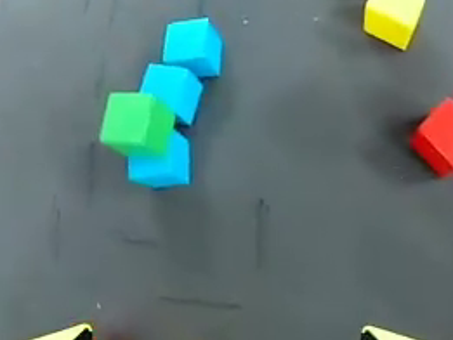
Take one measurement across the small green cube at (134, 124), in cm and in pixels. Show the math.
True size ≈ 3.9 cm
Opposite edges: (105, 117), (171, 133)
Apparent size = sqrt((171 - 105)^2 + (133 - 117)^2) = 68 px
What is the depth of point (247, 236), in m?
0.224
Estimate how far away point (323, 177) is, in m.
0.215
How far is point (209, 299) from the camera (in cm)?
22.6
